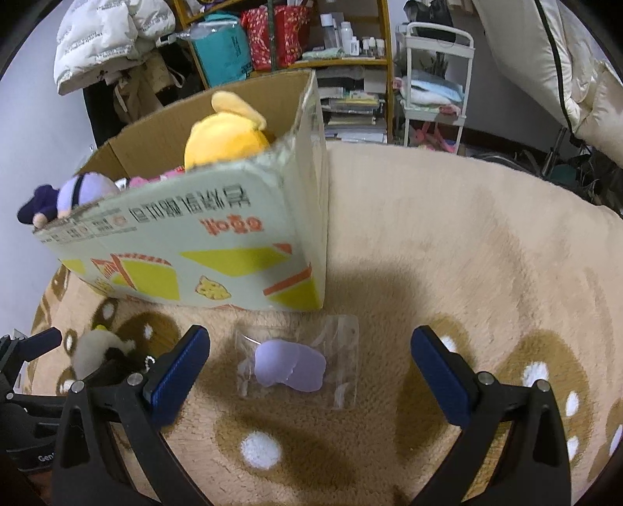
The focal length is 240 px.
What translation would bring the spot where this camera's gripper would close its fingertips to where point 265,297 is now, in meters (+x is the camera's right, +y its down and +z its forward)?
(-0.027, -0.014, 0.006)

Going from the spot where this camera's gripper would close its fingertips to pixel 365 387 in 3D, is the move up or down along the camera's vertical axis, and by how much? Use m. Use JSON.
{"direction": "down", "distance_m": 0.039}

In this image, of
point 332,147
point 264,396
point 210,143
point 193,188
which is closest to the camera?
point 193,188

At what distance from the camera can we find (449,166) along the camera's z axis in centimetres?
22.3

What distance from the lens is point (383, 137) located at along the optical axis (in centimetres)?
80.1

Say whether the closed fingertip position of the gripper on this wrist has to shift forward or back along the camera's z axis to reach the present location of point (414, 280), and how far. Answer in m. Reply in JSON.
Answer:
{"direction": "forward", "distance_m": 0.027}

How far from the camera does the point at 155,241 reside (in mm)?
95

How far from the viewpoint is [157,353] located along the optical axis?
0.15 metres

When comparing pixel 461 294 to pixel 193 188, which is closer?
pixel 193 188

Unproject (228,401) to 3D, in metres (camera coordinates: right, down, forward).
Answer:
(-0.052, 0.091, 0.128)

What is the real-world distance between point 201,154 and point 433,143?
0.94 meters

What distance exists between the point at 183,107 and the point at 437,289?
25.8cm

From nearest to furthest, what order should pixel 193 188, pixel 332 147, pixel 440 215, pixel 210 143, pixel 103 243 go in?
1. pixel 193 188
2. pixel 103 243
3. pixel 210 143
4. pixel 440 215
5. pixel 332 147

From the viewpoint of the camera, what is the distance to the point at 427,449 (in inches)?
3.70

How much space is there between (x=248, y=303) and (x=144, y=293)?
9.0cm

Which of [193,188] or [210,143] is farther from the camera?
[210,143]

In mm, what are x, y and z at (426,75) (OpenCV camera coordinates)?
(381, -605, 551)

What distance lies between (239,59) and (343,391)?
92.4cm

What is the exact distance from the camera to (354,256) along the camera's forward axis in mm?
174

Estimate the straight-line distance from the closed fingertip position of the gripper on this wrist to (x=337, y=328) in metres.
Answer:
0.02

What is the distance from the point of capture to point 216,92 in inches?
6.14

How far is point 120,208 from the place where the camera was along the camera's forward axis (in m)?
0.08

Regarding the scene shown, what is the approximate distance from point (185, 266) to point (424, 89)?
29.83 inches

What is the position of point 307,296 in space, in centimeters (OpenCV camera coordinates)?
(-0.2, 2.1, 13.1)

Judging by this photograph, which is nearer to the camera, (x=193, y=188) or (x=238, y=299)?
(x=193, y=188)

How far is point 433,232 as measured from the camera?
0.17 meters

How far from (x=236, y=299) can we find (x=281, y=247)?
0.06 metres
